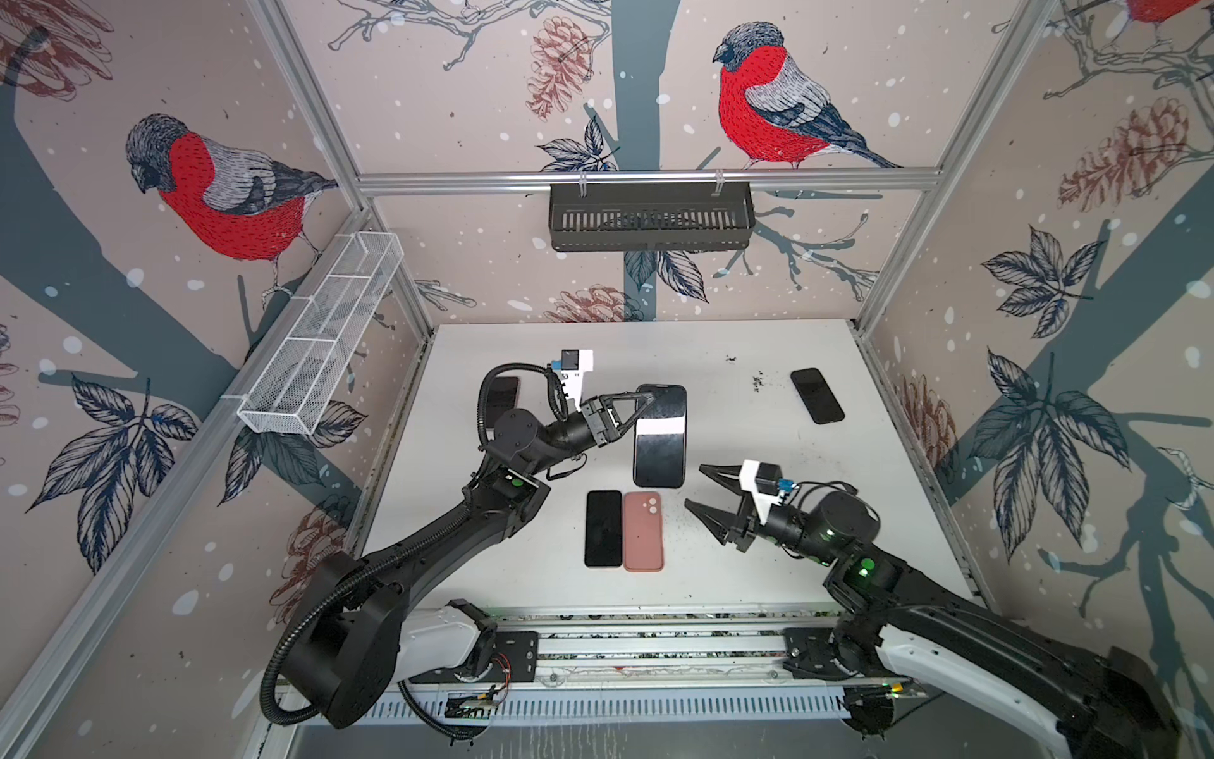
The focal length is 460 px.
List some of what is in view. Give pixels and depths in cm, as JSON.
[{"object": "black phone", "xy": [818, 397], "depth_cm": 108.9}, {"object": "aluminium base rail", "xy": [664, 649], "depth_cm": 76.0}]
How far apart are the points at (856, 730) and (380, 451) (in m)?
1.04
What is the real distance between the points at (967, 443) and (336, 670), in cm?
105.3
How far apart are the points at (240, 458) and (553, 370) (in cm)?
49.0
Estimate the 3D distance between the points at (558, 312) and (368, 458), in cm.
58.1
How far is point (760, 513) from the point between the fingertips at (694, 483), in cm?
10.6
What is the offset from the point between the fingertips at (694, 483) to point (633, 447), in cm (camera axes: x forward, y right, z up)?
-1.8, -9.1, 5.7
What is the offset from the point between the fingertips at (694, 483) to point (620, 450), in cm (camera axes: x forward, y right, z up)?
-2.0, -10.9, 5.3
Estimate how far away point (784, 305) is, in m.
1.24
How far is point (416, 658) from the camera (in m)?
0.53
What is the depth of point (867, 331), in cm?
128.0
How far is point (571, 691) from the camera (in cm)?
71.6
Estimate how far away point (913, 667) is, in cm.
59.3
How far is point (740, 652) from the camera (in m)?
0.76
